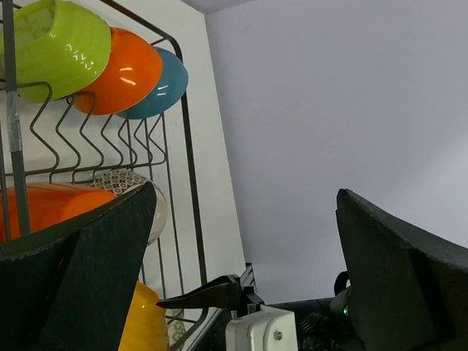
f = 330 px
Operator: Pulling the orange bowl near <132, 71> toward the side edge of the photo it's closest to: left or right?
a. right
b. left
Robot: b
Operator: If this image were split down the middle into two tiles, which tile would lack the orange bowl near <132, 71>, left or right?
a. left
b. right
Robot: b
